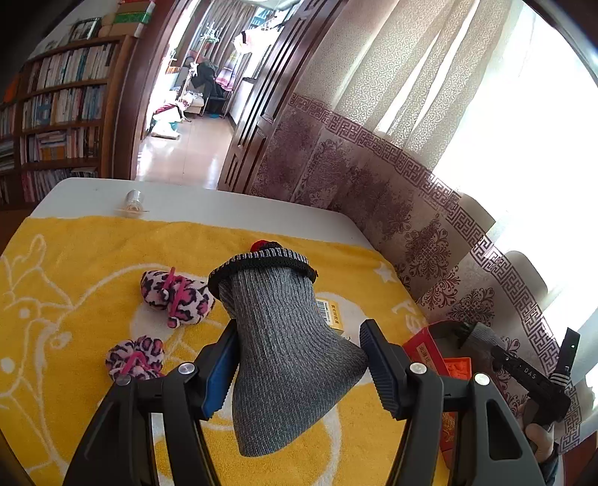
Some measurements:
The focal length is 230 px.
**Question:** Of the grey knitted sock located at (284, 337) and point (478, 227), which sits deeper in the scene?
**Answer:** Point (478, 227)

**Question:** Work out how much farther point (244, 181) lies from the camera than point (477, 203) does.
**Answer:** 32.3 in

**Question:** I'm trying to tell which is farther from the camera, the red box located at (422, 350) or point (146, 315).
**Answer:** The red box located at (422, 350)

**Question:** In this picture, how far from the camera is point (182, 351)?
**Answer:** 7.9 in

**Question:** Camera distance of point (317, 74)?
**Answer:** 22.6 in

